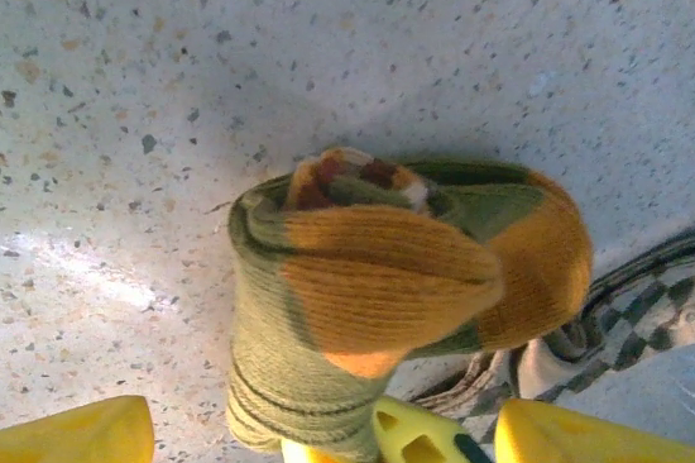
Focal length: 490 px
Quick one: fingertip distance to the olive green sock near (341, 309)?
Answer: 2.2cm.
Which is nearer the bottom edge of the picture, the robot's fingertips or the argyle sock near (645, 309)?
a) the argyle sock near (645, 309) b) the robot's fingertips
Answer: b) the robot's fingertips
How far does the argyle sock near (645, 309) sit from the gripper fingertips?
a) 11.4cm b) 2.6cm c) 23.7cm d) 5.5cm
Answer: c) 23.7cm
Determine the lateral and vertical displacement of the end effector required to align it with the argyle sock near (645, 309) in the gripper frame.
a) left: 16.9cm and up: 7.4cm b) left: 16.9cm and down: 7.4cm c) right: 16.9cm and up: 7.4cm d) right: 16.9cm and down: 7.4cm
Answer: d) right: 16.9cm and down: 7.4cm
